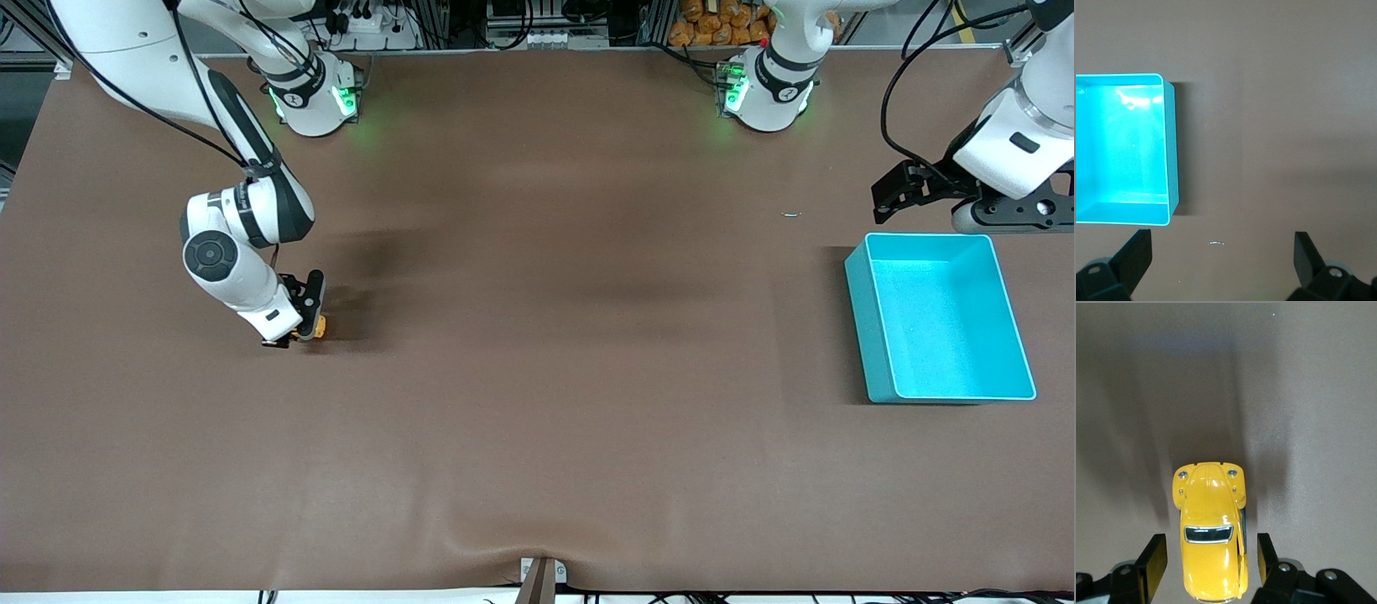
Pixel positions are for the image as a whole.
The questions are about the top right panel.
For this image, is the point at (1082, 90) less than 100 centimetres away from the camera? Answer yes or no.
Answer: yes
Find the distance between the point at (1307, 248) and the camera. (in centimetres) Digits only.
Answer: 12.4
Can you tell me whether the empty bin at (1172, 145) or the point at (1323, 279) is closer to the camera?
Answer: point at (1323, 279)
Give the depth of the point at (1235, 190) relative to the camera. (in centimetres) Digits only.
Answer: 61.4
Give the depth of the point at (1212, 51) relative to the camera. (in centimetres) Digits only.
Answer: 56.6
Estimate how far from the lens the point at (1313, 78) is. (in centimetres) Digits only.
Answer: 55.3
depth of the point at (1279, 55)
(in centimetres) Digits only.
Answer: 55.3
